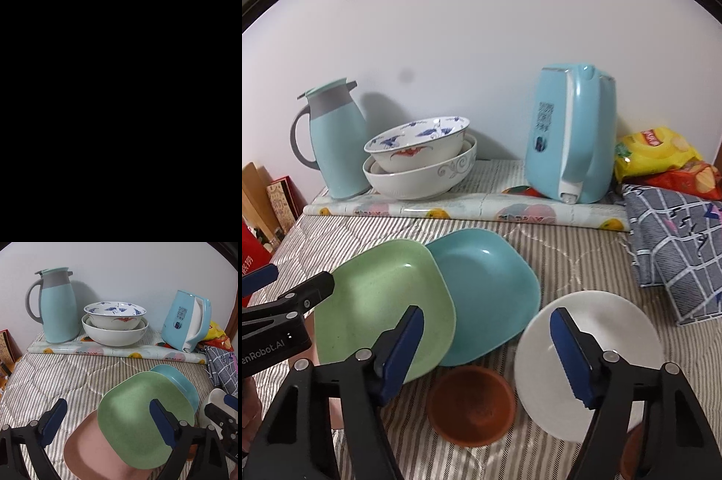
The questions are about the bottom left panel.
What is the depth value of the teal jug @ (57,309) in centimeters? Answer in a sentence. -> The z-distance from the camera to the teal jug @ (57,309) is 25.4 cm.
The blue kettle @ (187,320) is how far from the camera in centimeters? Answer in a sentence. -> Relative to the camera, the blue kettle @ (187,320) sits at a depth of 28.2 cm.
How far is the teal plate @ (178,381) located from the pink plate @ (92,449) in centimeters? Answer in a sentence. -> The teal plate @ (178,381) and the pink plate @ (92,449) are 23.8 cm apart.
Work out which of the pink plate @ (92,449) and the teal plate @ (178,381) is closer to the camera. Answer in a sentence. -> Between the pink plate @ (92,449) and the teal plate @ (178,381), the lens is nearest to the pink plate.
